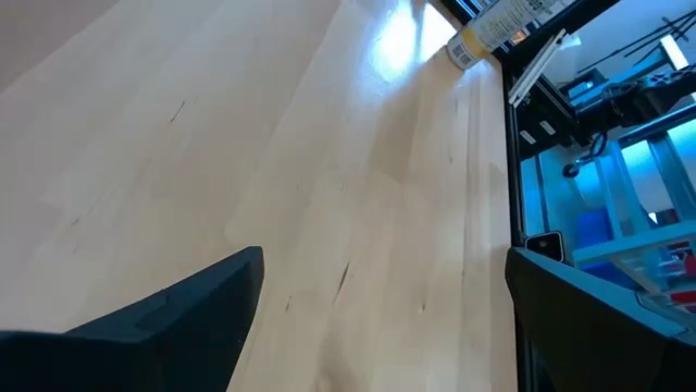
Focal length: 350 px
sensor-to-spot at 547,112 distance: 73.8 centimetres
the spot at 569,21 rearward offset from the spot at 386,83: 18.6 centimetres
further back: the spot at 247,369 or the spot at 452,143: the spot at 452,143
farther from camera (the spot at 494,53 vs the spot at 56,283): the spot at 494,53
